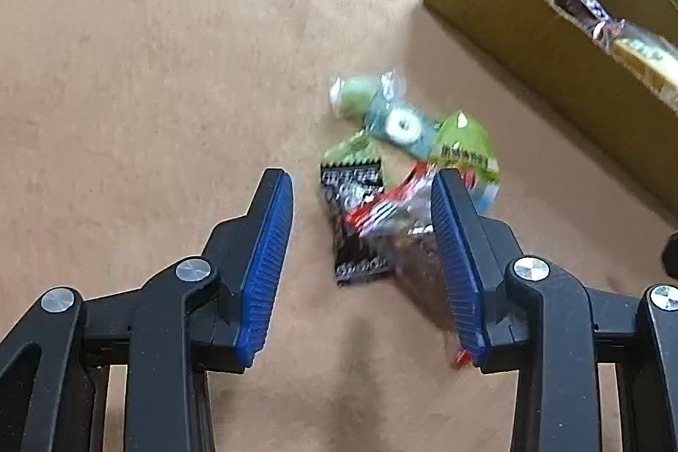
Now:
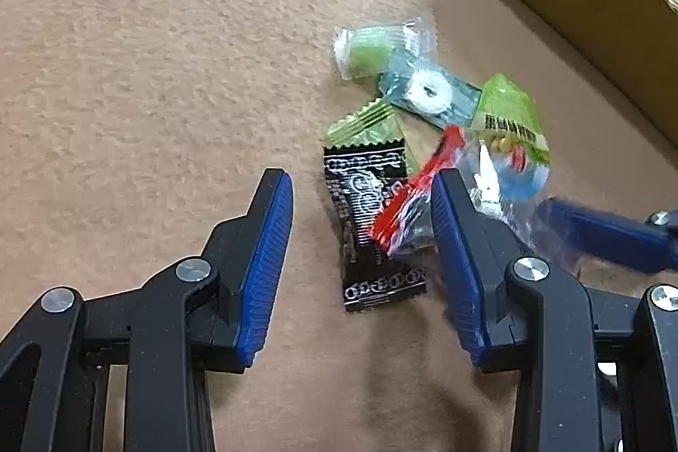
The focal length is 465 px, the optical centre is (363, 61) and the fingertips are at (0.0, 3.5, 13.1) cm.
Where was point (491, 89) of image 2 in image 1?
[451, 124]
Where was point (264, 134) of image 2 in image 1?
[278, 156]
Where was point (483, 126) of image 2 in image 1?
[440, 153]
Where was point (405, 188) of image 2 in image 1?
[380, 195]
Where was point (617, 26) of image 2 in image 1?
[565, 71]
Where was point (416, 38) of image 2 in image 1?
[391, 85]
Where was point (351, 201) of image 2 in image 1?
[340, 203]
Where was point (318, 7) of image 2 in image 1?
[318, 62]
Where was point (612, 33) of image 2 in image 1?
[561, 77]
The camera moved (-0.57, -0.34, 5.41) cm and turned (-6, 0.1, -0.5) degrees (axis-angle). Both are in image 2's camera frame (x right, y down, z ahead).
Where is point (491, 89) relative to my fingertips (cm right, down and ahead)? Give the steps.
In image 1: (451, 124)
Lens distortion: small
With the camera's turn undone = (451, 124) rotated by (6, -0.1, 0.5) degrees = (449, 76)
Parallax in x = 449 - 491 = -42 px
Pixels from centre = 449 - 363 = 86 px
Depth = (focal length · move right - pixels from centre · move ahead) / parallax = (465 · (-0.57) - 86 · 5.41) / (-42) = (-265.05 - 465.26) / (-42) = -730.31 / (-42) = 17.4 cm
Right of the camera ≈ 5.0 cm
Down from the camera ≈ 1.1 cm
Offset = (right, down, depth) - fingertips = (5.0, 1.1, 17.4) - (0.0, 3.5, 13.1) = (5.0, -2.4, 4.3) cm
Is that point where the fingertips would close? no
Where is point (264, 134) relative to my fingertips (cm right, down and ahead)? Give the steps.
In image 1: (278, 156)
Lens distortion: small
With the camera's turn undone = (278, 156) rotated by (6, -0.1, 0.5) degrees = (278, 105)
Parallax in y = 105 - 134 = -29 px
Pixels from centre = 105 - 61 = 44 px
Depth = (focal length · move down - pixels from centre · move ahead) / parallax = (465 · (-0.34) - 44 · 5.41) / (-29) = (-158.1 - 238.04) / (-29) = -396.14 / (-29) = 13.7 cm
Right of the camera = (x - centre x) · depth / focal length = (264 - 363) · 13.7 / 465 = -2.9 cm
Down from the camera = (y - centre y) · depth / focal length = (134 - 61) · 13.7 / 465 = 2.2 cm
Offset = (right, down, depth) - fingertips = (-2.9, 2.2, 13.7) - (0.0, 3.5, 13.1) = (-2.9, -1.3, 0.6) cm
Is that point where the fingertips would close? maybe
